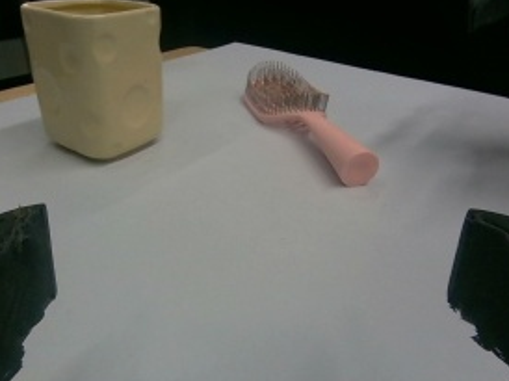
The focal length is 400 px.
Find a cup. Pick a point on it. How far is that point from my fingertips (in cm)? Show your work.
Where the fingertips would meet: pixel (247, 233), depth: about 11.4 cm
Cup: pixel (93, 73), depth: about 28.1 cm
Ahead = object depth - fingertip depth = 28.1 - 11.4 = 16.7 cm
Right of the fingertips: about -9.3 cm
Down from the fingertips: about -10.1 cm
Total distance = sqrt(ahead^2 + right^2 + down^2) = sqrt(16.7^2 + (-9.3)^2 + (-10.1)^2) = 21.6 cm
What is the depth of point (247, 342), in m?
0.190
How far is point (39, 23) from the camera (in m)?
0.281
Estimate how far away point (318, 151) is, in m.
0.363
